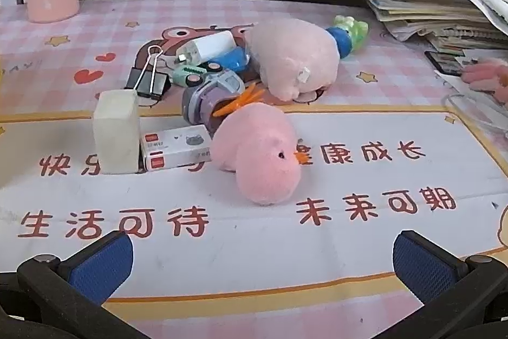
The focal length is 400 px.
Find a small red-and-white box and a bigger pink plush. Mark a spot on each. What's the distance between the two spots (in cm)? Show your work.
Small red-and-white box: pixel (175, 147), depth ≈ 30.0 cm
Bigger pink plush: pixel (294, 57), depth ≈ 35.7 cm
Gap in the image plane ≈ 12.3 cm
Depth gap = 35.7 - 30.0 = 5.7 cm
Total distance = sqrt(gap in the image plane^2 + depth gap^2) = sqrt(12.3^2 + 5.7^2) = 13.6 cm
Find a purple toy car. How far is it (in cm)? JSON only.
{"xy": [210, 100], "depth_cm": 32.6}
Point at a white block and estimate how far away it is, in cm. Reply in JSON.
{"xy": [117, 133], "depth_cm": 26.6}
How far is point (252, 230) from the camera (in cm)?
26.1
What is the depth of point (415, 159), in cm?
34.1
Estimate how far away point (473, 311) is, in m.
0.067
